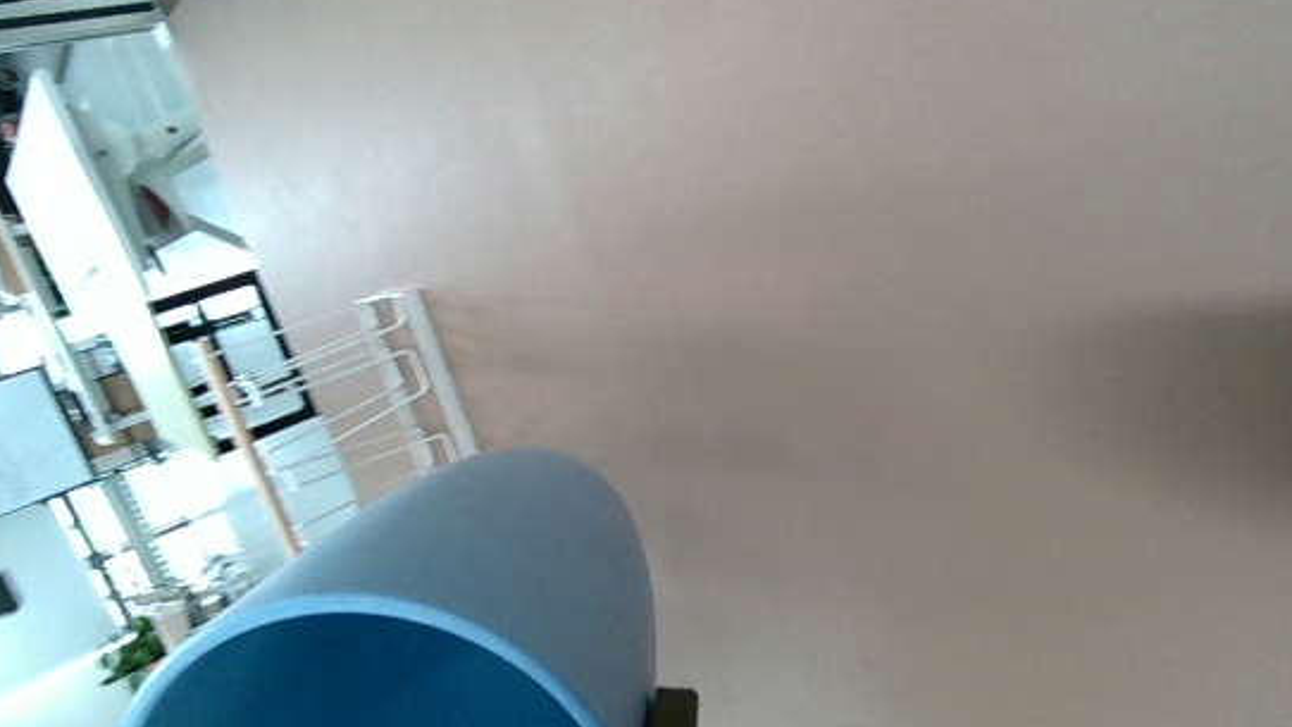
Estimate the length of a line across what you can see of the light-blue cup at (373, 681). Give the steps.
Physical size ≈ 7.0 cm
Edge pixels: (160, 669), (648, 698)
Size in the image = √((648 − 160)² + (698 − 669)²) = 489 px
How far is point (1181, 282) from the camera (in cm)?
31.9
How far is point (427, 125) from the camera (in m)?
0.682
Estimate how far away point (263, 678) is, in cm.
16.0
